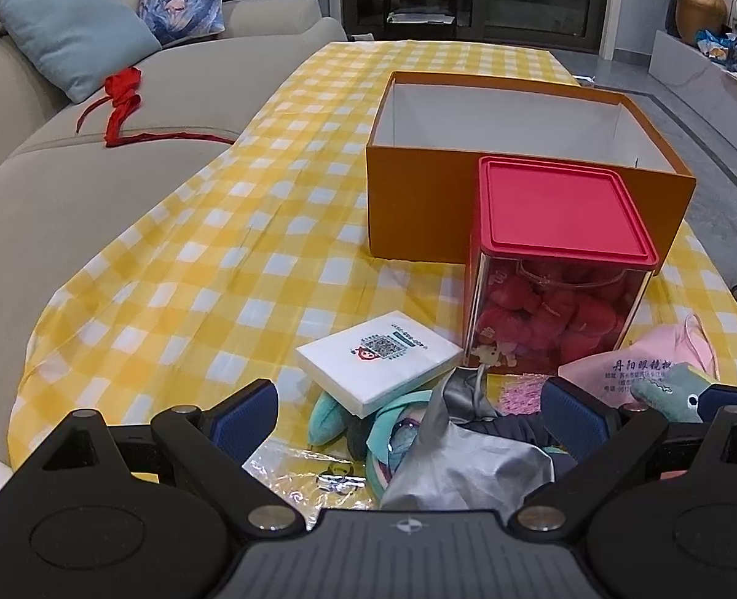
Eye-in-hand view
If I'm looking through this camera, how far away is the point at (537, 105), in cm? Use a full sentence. The point at (537, 105) has a depth from the camera of 48.0 cm.
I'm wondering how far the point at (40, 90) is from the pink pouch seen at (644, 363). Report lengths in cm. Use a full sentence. In the real scene, the pink pouch seen at (644, 363) and the point at (40, 90) are separated by 126.3 cm, point to point.
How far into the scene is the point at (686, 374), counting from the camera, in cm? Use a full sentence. The point at (686, 374) is at a depth of 23.2 cm.
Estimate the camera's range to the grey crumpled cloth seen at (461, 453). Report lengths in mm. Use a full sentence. The camera is separated from the grey crumpled cloth seen at (461, 453) by 232 mm.
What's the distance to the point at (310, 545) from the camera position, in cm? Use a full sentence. The point at (310, 545) is at a depth of 5.1 cm.
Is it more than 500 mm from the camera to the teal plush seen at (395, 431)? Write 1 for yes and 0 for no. 0
